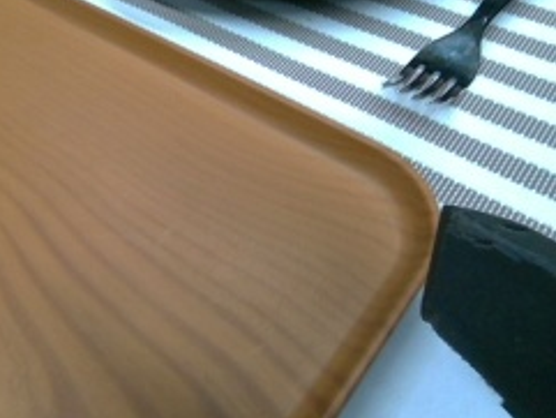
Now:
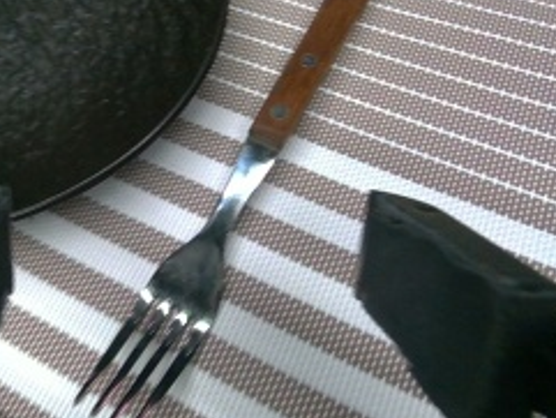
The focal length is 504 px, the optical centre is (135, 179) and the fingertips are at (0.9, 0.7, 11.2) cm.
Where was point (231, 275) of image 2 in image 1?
[483, 61]
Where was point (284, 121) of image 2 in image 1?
out of view
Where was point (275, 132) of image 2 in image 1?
out of view
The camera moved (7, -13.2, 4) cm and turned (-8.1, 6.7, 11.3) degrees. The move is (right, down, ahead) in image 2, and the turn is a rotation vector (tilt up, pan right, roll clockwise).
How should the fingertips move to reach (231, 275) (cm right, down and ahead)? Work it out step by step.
Same point in image 1: (483, 61)
Lens distortion: small
With the camera's turn undone = (483, 61) rotated by (8.1, -6.7, -11.3) degrees = (382, -66)
Parallax in y = -66 - 275 = -341 px
Pixels from centre = -66 - 179 = -245 px
Depth = (focal length * move down - pixels from centre * move ahead) / parallax = (504 * (-13.2) - (-245) * 4) / (-341) = (-6652.8 - (-980)) / (-341) = -5672.8 / (-341) = 16.6 cm
Right of the camera = (x - centre x) * depth / focal length = (231 - 135) * 16.6 / 504 = 3.2 cm
Down from the camera = (y - centre y) * depth / focal length = (275 - 179) * 16.6 / 504 = 3.2 cm
Offset = (right, down, depth) - fingertips = (3.2, 3.2, 16.6) - (0.9, 0.7, 11.2) = (2.3, 2.5, 5.4) cm
Between the fingers? no
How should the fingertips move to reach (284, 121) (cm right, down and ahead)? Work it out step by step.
Same point in image 1: out of view, so can't triangulate
Depth by eye ≈ 17.6 cm
Right of the camera = (x - centre x) * depth / focal length = (284 - 135) * 17.6 / 504 = 5.2 cm
Down from the camera = (y - centre y) * depth / focal length = (121 - 179) * 17.6 / 504 = -2.0 cm
Offset = (right, down, depth) - fingertips = (5.2, -2.0, 17.6) - (0.9, 0.7, 11.2) = (4.3, -2.7, 6.4) cm
Between the fingers? no
